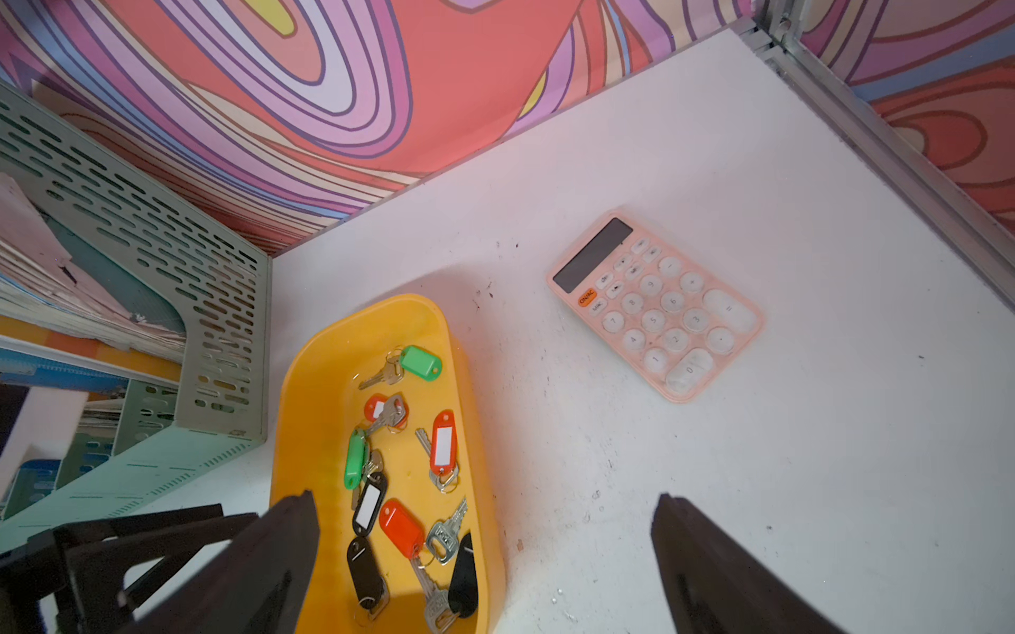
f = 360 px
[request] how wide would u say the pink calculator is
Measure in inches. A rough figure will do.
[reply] 4in
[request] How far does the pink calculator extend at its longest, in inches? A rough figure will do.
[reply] 6in
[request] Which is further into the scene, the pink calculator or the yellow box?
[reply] The yellow box
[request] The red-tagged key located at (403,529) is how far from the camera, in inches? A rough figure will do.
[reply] 11in
